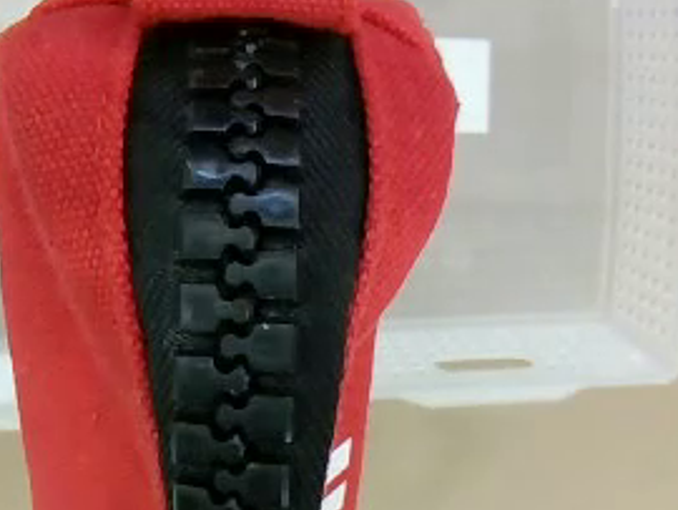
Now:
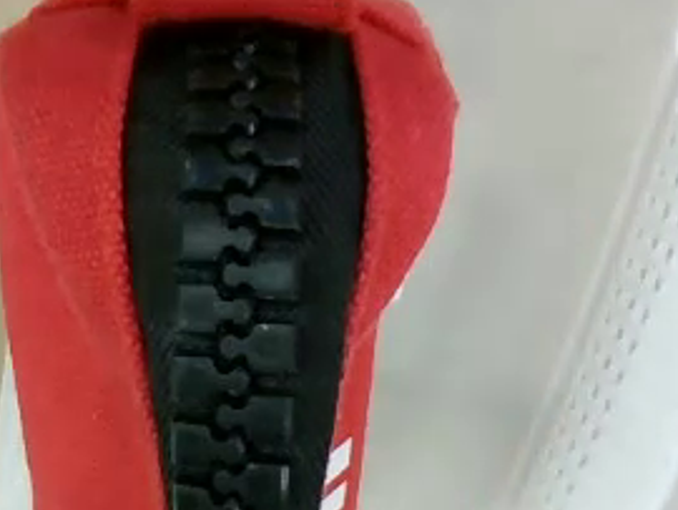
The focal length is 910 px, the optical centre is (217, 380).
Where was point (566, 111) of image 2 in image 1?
out of view
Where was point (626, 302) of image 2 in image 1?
hidden
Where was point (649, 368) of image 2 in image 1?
hidden
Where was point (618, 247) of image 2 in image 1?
hidden
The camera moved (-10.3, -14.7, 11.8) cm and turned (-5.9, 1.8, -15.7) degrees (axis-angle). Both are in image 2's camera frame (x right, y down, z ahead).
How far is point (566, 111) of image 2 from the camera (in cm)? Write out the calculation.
Match in image 1: out of view, so can't triangulate
Depth by eye: about 29.6 cm
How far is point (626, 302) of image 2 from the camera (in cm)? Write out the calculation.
Match in image 1: hidden, so can't triangulate
Depth by eye: about 30.6 cm
